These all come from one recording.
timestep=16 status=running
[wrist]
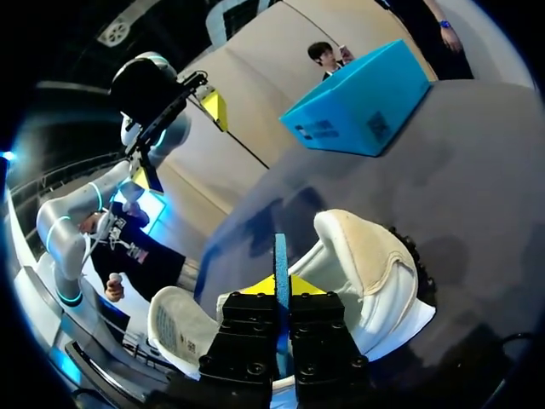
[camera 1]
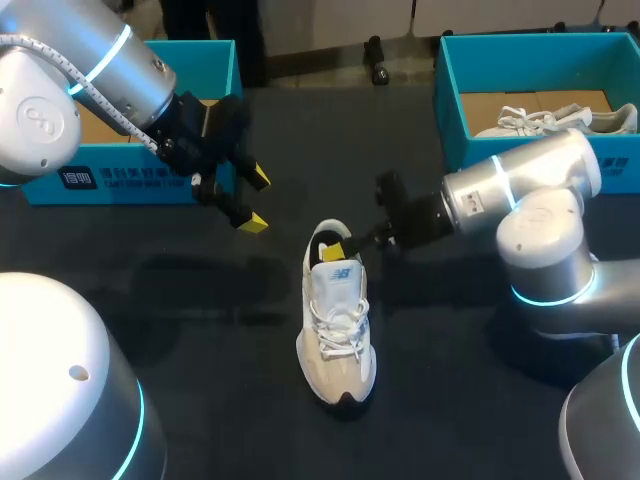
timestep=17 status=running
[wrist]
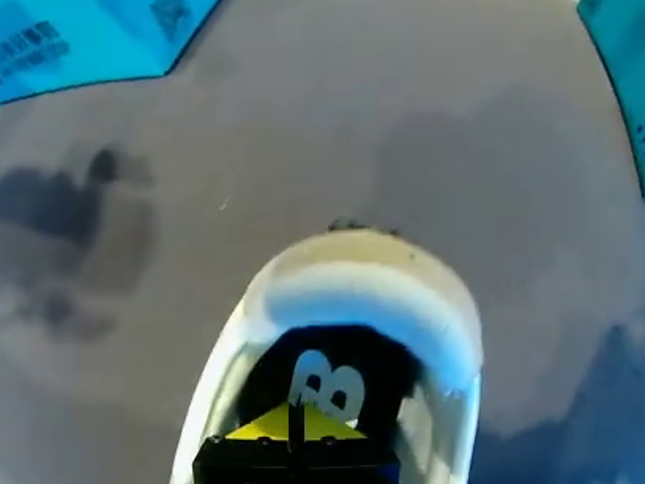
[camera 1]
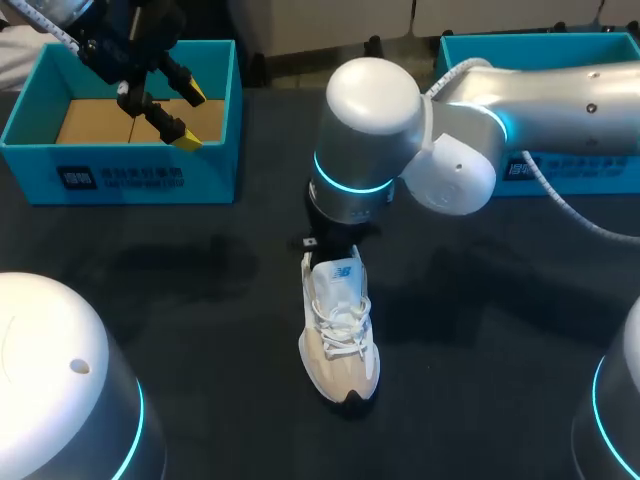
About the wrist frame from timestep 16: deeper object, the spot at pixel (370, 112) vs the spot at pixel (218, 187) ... the spot at pixel (218, 187)
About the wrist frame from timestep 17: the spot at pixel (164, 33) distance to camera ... 19.6 cm
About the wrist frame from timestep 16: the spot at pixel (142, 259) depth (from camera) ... 73.4 cm
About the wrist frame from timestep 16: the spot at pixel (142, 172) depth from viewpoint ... 13.4 cm
